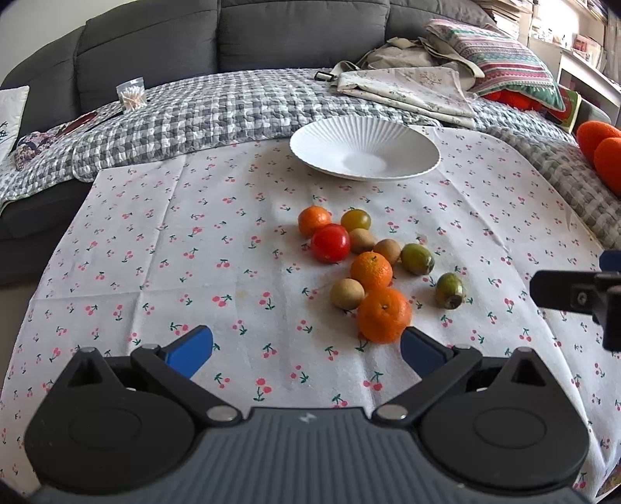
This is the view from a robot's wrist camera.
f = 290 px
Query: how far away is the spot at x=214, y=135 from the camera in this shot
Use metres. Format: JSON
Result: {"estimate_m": 0.456}
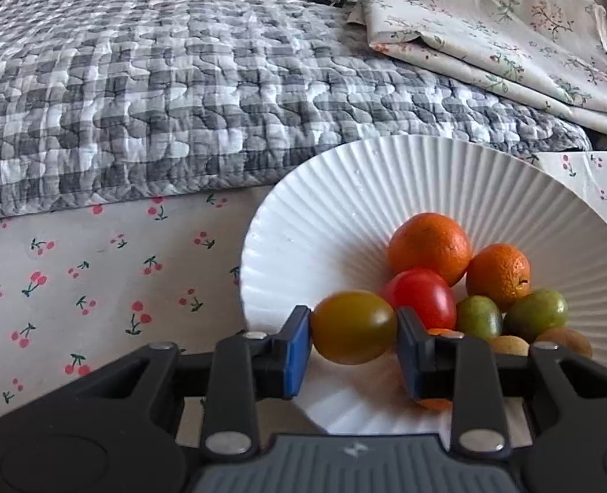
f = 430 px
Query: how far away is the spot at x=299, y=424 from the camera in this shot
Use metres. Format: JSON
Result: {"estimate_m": 0.178}
